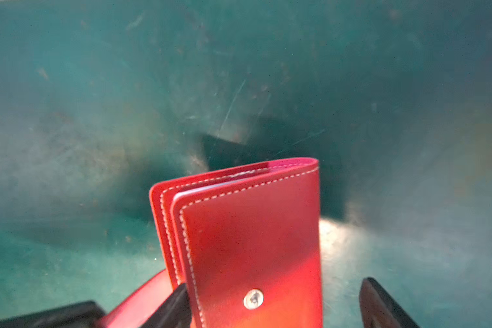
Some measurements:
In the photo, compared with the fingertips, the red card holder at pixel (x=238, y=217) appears higher.
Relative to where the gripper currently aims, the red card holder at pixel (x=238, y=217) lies 0.013 m left and 0.032 m up.
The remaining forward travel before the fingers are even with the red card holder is 0.012 m.
